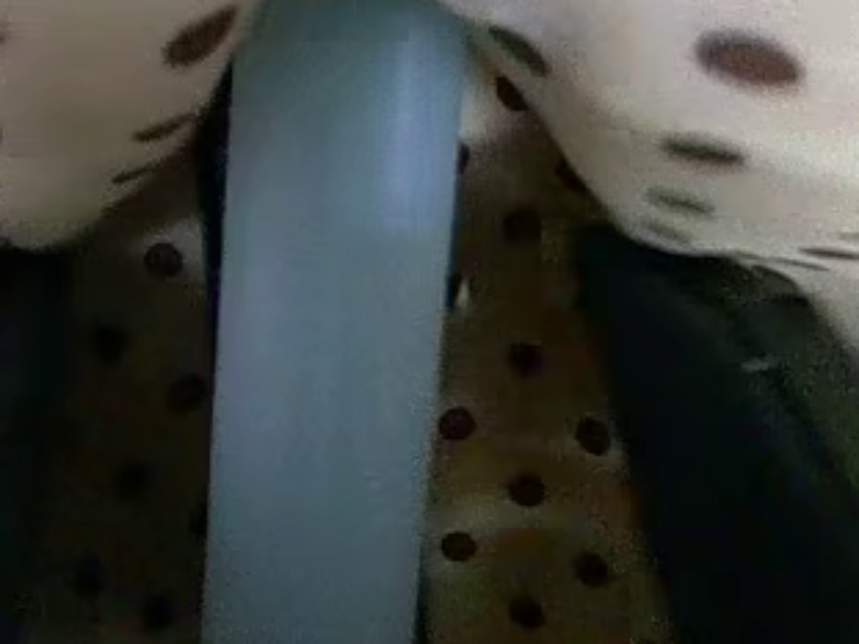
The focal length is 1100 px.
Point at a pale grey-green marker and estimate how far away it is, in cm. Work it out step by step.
Pixel: (327, 424)
Edge pixels: (217, 360), (437, 382)
Apparent size = √((437 − 217)² + (382 − 360)²) = 221 px
Real size ≈ 1.8 cm
Distance = focal length × real size / apparent size = 1100 × 1.8 / 221 = 9.0 cm
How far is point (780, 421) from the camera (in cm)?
6.9
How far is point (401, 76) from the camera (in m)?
0.08
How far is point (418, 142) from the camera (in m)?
0.08
